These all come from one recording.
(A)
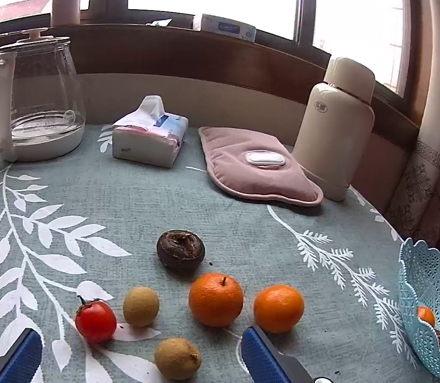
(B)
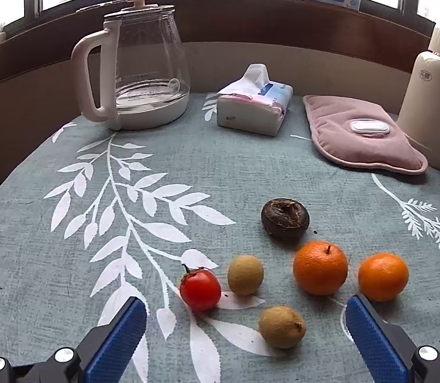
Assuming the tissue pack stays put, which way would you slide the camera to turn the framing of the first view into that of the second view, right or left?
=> Left
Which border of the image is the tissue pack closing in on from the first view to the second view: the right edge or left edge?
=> Right edge
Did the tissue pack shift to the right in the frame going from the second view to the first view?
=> No
